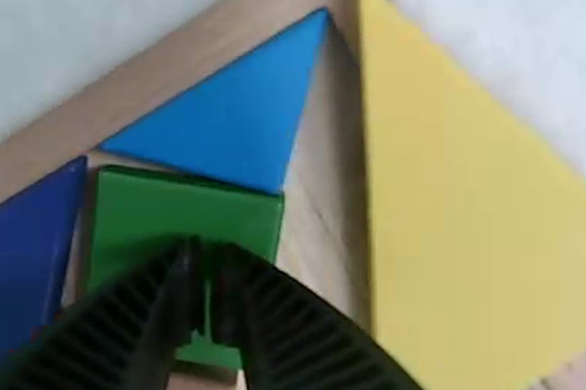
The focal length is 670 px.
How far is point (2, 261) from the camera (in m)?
0.136
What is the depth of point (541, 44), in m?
0.122
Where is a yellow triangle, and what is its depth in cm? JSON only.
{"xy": [504, 263], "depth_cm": 12.4}
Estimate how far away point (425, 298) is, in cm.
12.8
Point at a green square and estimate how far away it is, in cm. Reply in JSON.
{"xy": [146, 208], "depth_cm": 12.9}
